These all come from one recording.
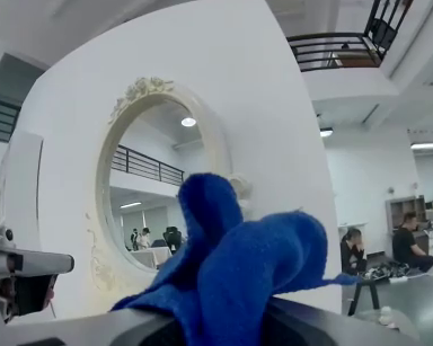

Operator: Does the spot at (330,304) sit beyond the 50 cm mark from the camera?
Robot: nope
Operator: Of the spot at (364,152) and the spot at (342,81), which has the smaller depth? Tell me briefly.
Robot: The spot at (342,81), it seems.
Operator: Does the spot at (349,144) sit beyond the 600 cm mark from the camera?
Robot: nope
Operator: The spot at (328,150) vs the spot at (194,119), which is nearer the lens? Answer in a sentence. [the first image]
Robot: The spot at (194,119) is the nearer one.
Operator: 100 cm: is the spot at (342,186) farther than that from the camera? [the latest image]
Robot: yep
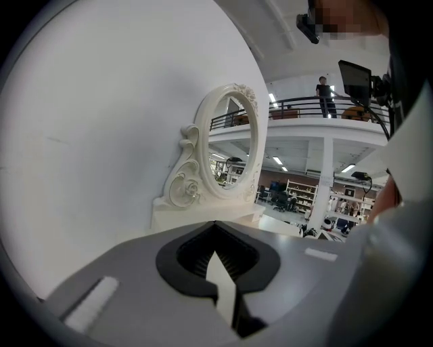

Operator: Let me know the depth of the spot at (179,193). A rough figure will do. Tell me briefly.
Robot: Roughly 36 cm from the viewpoint.
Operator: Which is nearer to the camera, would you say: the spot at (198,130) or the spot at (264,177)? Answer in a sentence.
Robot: Pretty sure it's the spot at (198,130).
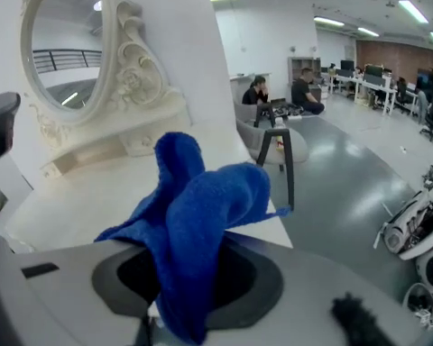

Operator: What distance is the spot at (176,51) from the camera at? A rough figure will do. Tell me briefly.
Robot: Close to 27 cm.
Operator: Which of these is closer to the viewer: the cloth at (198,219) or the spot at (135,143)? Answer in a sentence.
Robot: That would be the cloth at (198,219).
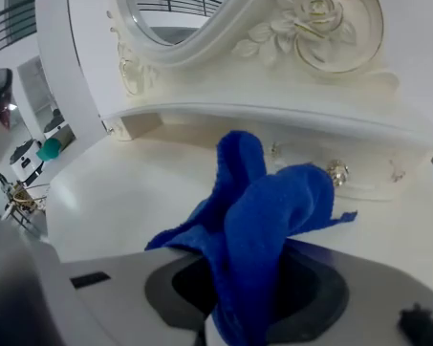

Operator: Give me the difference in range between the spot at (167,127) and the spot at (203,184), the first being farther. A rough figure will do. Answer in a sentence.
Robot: The spot at (167,127) sits 21 cm further back.
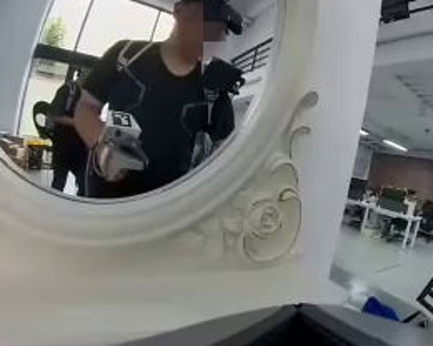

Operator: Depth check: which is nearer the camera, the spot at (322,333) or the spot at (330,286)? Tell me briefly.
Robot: The spot at (322,333), it seems.
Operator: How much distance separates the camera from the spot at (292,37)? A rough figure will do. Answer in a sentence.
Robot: It's roughly 37 cm from the lens.
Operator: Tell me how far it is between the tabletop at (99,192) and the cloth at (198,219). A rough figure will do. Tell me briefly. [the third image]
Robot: ~29 cm
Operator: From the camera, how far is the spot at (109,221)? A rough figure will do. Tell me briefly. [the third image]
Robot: Roughly 17 cm.
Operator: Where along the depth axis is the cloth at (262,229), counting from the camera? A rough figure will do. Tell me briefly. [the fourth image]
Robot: Maybe 7 cm.
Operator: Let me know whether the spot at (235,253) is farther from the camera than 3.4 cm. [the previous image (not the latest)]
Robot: yep
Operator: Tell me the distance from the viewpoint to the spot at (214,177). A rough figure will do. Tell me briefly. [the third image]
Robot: 9 cm.
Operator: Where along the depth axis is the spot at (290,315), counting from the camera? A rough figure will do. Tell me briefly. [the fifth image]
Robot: Depth: 9 cm.
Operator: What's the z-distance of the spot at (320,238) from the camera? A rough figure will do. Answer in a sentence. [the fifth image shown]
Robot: The spot at (320,238) sits about 50 cm away.
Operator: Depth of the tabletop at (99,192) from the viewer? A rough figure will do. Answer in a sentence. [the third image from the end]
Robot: I'd say 23 cm.
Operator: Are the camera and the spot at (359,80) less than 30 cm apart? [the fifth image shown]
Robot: nope
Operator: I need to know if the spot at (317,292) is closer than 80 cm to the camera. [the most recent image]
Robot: yep
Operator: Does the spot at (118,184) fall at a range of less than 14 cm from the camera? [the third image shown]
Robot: nope
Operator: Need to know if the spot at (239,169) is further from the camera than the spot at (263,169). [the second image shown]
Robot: nope
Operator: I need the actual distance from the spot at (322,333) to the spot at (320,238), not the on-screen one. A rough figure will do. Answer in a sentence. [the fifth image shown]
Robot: The distance is about 47 cm.
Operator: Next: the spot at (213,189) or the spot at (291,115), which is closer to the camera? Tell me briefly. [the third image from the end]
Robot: Should be the spot at (213,189).
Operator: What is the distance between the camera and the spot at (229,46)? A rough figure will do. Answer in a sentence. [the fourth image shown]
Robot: The camera is 19 cm from the spot at (229,46).
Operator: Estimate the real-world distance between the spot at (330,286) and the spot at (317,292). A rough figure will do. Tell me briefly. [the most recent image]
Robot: Somewhere around 4 cm.
